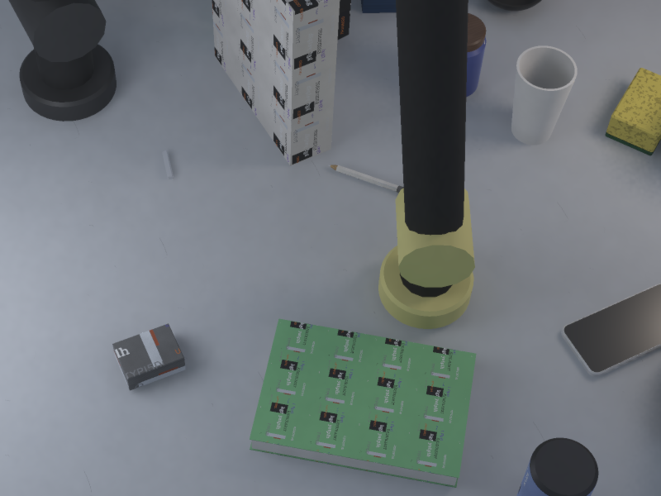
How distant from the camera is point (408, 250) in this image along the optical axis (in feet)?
4.446

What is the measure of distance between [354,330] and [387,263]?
0.085 meters

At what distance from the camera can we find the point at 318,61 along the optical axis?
4.797 ft

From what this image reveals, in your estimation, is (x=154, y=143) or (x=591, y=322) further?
(x=154, y=143)

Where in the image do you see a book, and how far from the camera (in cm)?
[364,403], 138.0 cm

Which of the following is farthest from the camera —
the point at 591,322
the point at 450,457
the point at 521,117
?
the point at 521,117

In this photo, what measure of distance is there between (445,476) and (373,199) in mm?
378

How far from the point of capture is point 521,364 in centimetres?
144.3

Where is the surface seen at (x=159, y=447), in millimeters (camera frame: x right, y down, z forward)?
(-180, 211, 1368)

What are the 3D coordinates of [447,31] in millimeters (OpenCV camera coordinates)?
(100, -185, 1107)

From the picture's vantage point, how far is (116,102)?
1.640m

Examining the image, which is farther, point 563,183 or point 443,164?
point 563,183

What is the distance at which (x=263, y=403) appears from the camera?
137.5cm

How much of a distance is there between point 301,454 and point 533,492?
0.834ft

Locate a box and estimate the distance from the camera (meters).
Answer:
(149, 356), 1.400 meters

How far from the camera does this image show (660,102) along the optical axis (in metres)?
1.621

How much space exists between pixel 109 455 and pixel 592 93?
77.8cm

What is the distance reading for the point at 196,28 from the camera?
1.719 metres

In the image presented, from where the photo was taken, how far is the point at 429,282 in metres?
1.398
